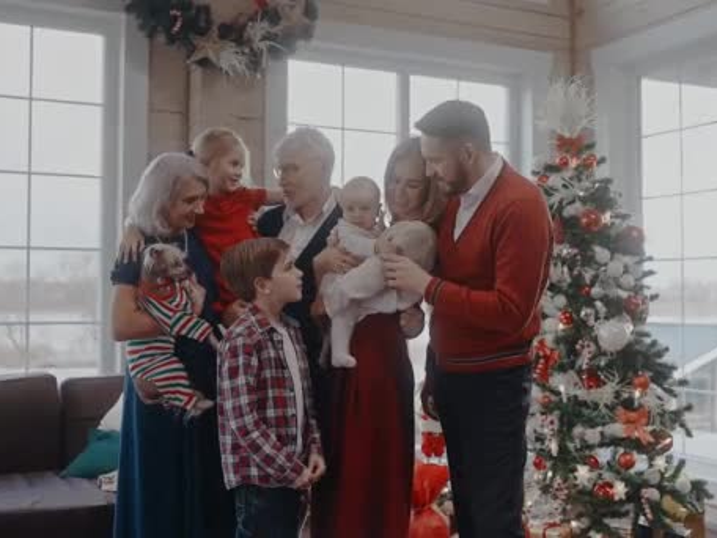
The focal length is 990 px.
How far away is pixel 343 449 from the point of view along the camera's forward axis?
7.77 feet

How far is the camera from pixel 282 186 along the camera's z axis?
2.50m

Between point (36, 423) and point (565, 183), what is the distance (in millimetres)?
2529

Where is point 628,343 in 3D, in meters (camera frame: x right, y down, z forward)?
(1.17, 0.32, 4.33)

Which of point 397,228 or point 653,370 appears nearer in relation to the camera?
point 397,228

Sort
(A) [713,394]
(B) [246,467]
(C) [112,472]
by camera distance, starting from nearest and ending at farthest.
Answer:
(B) [246,467]
(C) [112,472]
(A) [713,394]

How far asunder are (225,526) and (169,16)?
113 inches

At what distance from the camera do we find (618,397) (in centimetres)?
436

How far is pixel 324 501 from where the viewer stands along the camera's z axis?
7.92 feet

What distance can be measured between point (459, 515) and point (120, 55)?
329 centimetres

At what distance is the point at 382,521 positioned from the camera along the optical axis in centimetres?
237

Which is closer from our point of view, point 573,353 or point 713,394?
point 573,353

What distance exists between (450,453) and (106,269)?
286 cm

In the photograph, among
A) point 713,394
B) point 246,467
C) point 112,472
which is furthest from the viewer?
point 713,394

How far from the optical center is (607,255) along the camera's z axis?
172 inches

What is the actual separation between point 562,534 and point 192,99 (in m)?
2.68

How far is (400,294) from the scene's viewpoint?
2.37 metres

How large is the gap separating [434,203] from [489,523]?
2.53 feet

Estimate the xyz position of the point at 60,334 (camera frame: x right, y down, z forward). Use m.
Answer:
(-1.43, 0.31, 4.76)

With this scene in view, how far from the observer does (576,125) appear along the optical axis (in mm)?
4505

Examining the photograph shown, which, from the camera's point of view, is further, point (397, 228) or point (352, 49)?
point (352, 49)

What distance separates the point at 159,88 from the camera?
487 cm

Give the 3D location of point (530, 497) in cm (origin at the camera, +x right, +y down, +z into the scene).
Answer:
(81, 107, 465)
